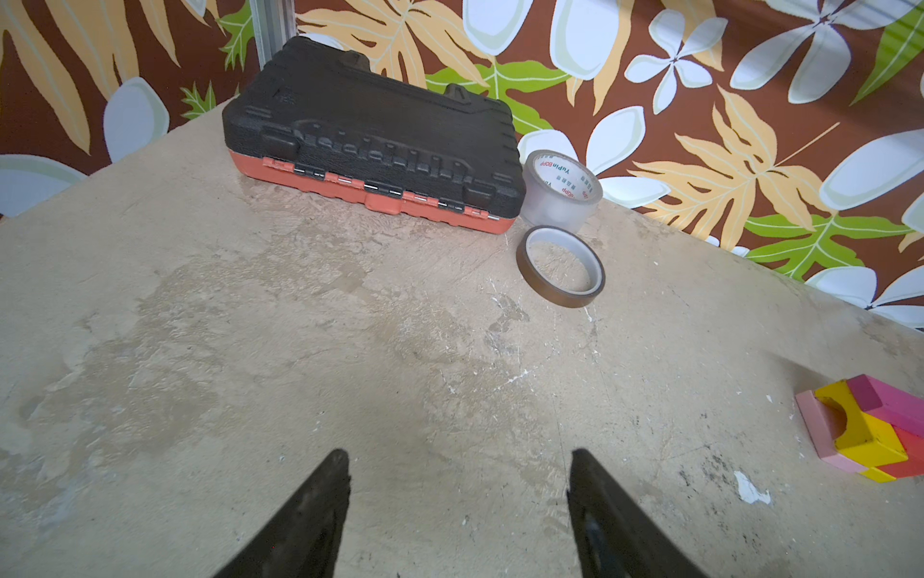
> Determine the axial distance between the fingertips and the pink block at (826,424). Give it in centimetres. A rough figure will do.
14
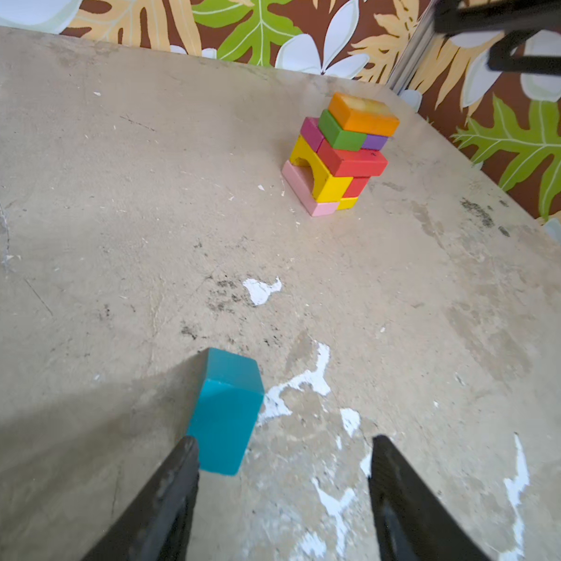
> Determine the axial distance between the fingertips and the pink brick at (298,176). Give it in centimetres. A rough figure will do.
25
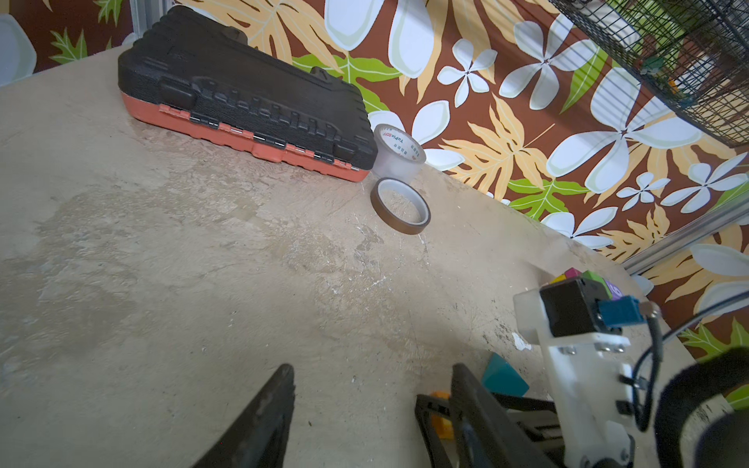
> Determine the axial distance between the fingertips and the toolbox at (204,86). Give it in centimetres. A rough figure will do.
23
